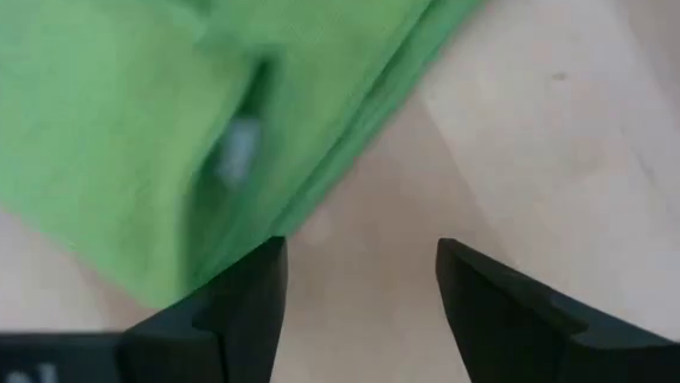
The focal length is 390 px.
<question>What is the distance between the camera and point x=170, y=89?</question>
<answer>around 127 millimeters</answer>
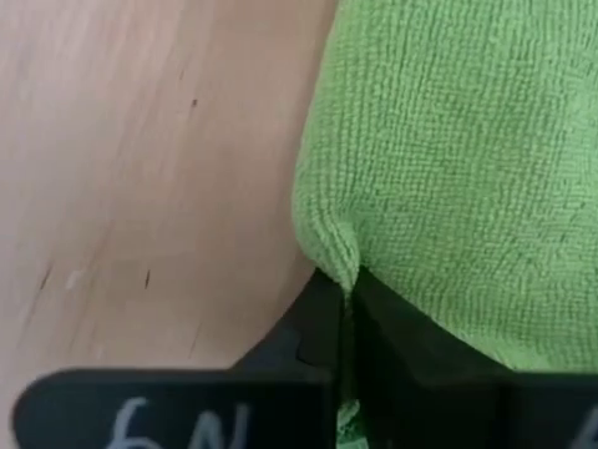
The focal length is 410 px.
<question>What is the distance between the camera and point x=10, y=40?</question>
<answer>around 79 millimeters</answer>
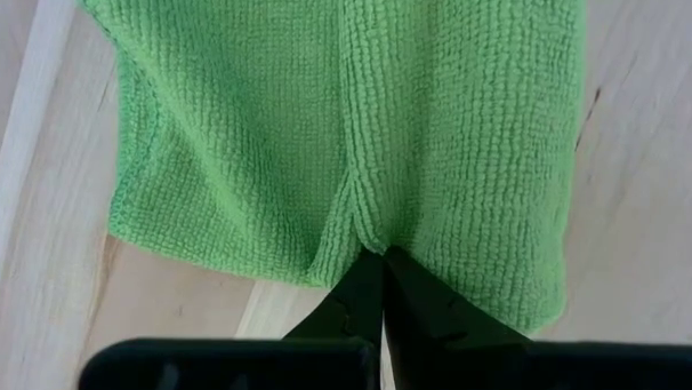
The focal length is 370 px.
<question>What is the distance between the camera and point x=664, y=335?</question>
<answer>around 121 millimeters</answer>
